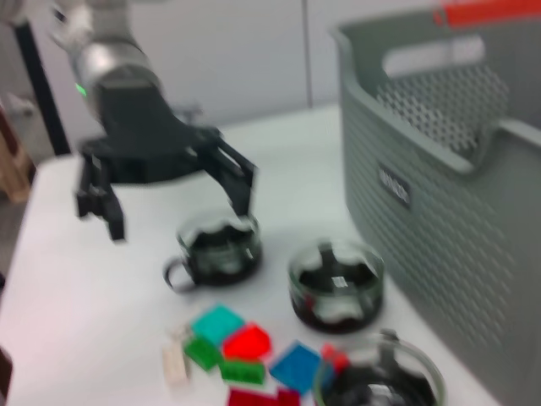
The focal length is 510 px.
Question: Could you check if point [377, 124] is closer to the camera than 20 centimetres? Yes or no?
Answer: no

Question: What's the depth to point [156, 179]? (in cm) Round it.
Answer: 36 centimetres

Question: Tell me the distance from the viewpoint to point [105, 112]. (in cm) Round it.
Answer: 37 centimetres

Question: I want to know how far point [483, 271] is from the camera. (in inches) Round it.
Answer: 11 inches

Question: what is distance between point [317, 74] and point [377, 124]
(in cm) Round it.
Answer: 47 centimetres

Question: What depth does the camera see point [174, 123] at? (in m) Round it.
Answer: 0.37 metres

